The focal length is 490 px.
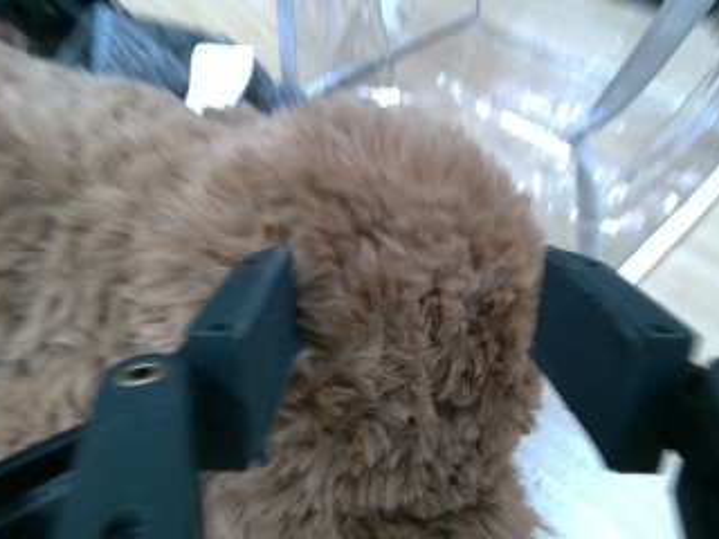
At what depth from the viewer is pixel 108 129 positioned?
152mm

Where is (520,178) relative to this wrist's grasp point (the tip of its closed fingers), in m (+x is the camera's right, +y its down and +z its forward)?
(0.083, -0.061, 0.175)

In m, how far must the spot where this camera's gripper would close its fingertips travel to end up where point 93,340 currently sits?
0.09

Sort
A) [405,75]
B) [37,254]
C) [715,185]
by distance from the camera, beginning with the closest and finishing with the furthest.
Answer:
[37,254] → [715,185] → [405,75]

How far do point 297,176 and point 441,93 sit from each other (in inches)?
10.70

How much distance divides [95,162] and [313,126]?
7.2cm

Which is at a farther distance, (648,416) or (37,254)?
(37,254)

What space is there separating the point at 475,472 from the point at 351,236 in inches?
2.28

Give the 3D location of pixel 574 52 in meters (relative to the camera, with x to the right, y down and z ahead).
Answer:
(0.167, -0.168, 0.371)

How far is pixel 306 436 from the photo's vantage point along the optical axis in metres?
0.10

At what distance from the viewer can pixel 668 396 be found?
0.233 feet

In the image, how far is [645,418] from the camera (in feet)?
0.24

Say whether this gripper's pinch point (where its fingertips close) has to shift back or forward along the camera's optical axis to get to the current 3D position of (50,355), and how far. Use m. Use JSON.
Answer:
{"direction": "forward", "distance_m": 0.027}

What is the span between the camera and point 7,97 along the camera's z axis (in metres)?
0.15

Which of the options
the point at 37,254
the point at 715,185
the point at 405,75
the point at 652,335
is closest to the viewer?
the point at 652,335

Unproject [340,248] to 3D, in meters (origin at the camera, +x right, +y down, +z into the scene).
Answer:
(-0.004, -0.004, 0.099)

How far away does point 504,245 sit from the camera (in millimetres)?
106

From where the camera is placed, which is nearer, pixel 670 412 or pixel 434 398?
pixel 670 412

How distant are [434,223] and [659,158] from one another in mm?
261

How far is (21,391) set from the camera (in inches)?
5.49

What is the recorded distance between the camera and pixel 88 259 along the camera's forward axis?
0.14 metres

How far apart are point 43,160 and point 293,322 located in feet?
0.33

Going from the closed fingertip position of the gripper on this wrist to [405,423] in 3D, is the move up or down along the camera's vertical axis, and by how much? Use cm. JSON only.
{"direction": "down", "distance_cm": 2.5}

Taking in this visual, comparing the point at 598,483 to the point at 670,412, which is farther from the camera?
the point at 598,483

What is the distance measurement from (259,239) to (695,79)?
0.38 meters

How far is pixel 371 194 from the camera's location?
0.10 m

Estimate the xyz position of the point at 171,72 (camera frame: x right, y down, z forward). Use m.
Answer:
(-0.113, -0.118, 0.297)
